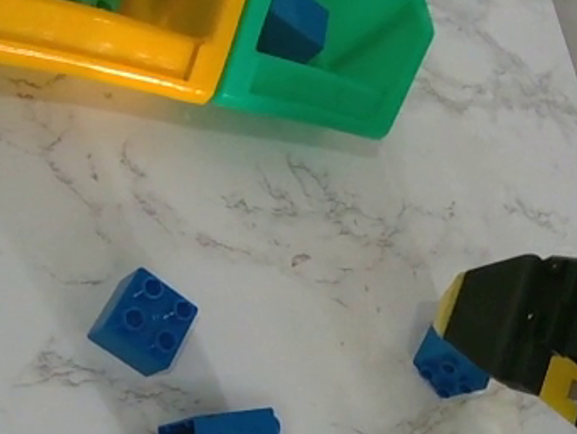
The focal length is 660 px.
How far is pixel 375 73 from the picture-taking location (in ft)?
1.284

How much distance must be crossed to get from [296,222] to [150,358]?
0.129m

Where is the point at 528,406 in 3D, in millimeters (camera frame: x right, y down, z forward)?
(162, 128, 434)

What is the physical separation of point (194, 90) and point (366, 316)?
6.18 inches

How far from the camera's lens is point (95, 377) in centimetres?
26.5

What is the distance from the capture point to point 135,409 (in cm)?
27.0

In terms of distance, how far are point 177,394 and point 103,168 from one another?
107 millimetres

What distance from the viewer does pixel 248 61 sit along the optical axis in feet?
1.035

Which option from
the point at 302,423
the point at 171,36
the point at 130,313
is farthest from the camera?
the point at 302,423

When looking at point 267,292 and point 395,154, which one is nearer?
point 267,292

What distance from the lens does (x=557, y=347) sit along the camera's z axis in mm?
287

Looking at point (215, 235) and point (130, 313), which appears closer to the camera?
point (130, 313)

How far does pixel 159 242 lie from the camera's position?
0.307 meters

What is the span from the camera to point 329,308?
0.356m

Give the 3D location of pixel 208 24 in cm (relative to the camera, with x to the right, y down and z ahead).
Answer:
(-3.6, -8.6, 30.5)

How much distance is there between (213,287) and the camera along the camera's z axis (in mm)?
316

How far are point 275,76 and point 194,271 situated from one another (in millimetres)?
102

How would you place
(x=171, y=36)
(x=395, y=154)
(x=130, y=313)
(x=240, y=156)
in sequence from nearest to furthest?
(x=130, y=313) < (x=171, y=36) < (x=240, y=156) < (x=395, y=154)

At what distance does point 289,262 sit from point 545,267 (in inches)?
5.05

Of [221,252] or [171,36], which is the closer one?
[171,36]

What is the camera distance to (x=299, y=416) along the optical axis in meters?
0.319

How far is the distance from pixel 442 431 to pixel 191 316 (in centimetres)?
18.3

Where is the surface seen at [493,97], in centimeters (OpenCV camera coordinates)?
(17.2, -10.0, 55.6)
